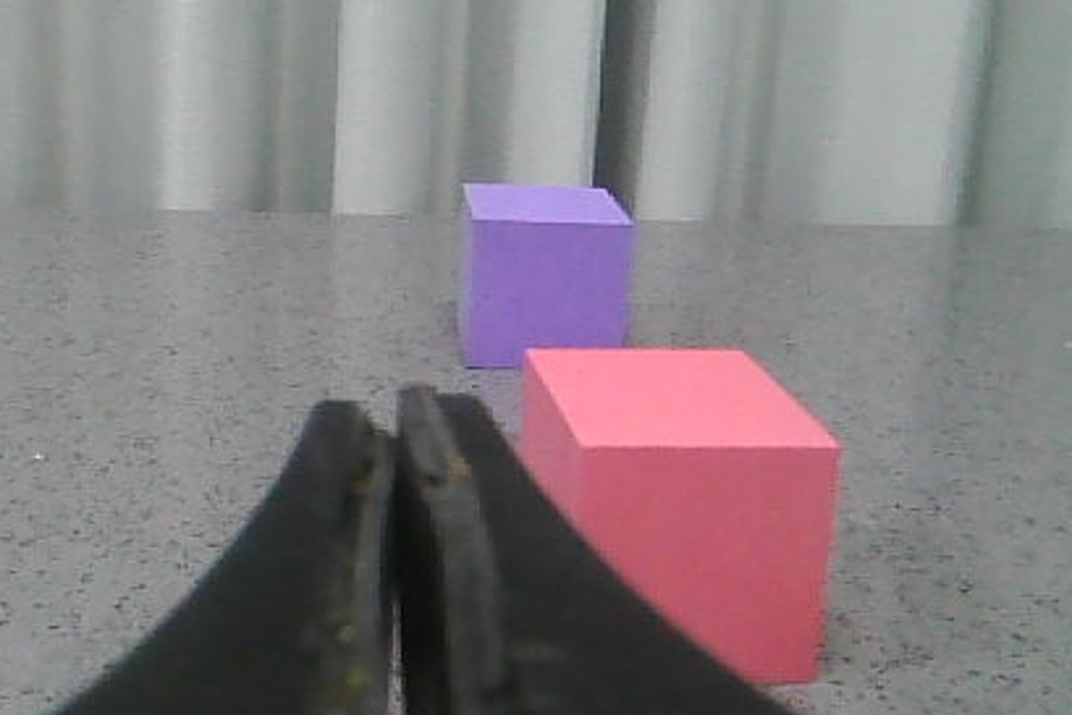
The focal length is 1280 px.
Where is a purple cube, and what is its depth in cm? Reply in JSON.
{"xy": [549, 250], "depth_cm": 48.4}
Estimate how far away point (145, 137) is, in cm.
72.4
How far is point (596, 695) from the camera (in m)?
0.069
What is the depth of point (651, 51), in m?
0.732
